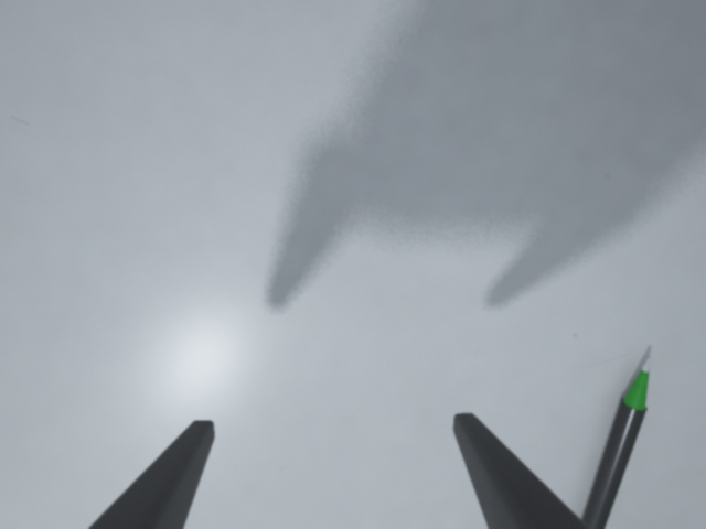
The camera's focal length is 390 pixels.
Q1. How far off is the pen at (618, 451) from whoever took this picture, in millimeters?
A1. 145 millimeters

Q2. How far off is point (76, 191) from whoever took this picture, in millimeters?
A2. 115 millimeters

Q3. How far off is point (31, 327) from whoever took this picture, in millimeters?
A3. 128 millimeters

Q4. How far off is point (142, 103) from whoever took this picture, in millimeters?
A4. 109 millimeters

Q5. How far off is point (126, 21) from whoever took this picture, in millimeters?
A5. 103 millimeters

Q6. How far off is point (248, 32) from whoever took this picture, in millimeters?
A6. 105 millimeters

